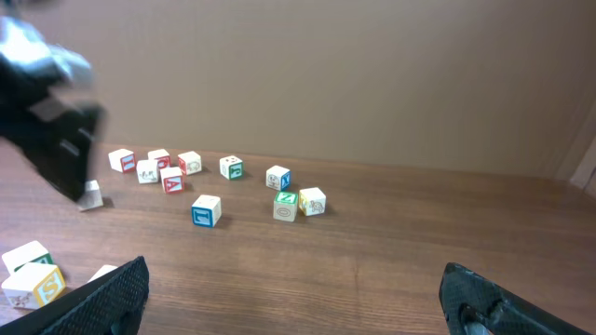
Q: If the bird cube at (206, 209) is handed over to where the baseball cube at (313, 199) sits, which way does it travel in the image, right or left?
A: right
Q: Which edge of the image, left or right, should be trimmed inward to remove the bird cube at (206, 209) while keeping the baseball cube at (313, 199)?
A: left
